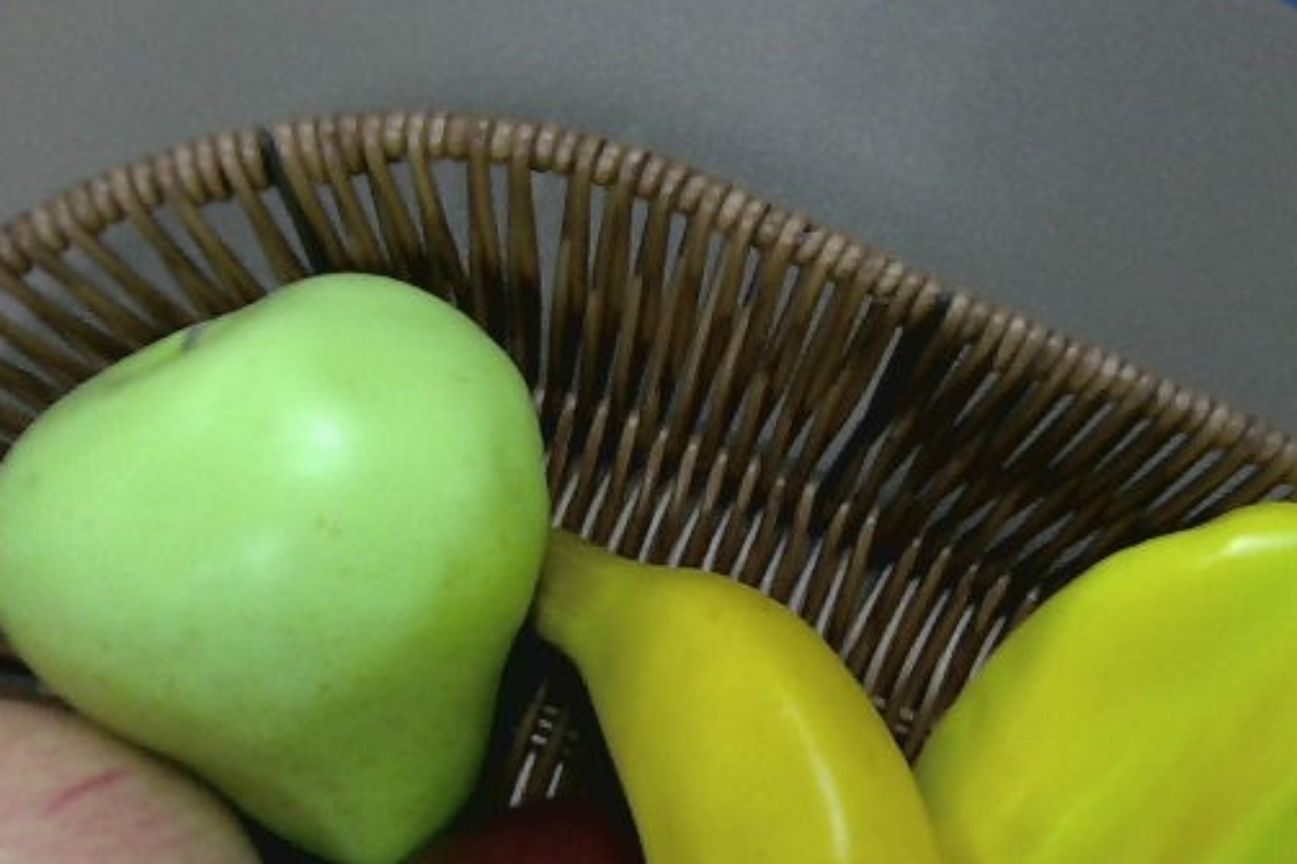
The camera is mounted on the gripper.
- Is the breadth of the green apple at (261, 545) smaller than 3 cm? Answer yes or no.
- No.
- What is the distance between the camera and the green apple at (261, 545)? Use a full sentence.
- In camera coordinates, the green apple at (261, 545) has a depth of 14.4 cm.
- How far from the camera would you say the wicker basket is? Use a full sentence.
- The image puts the wicker basket at a depth of 20.9 cm.
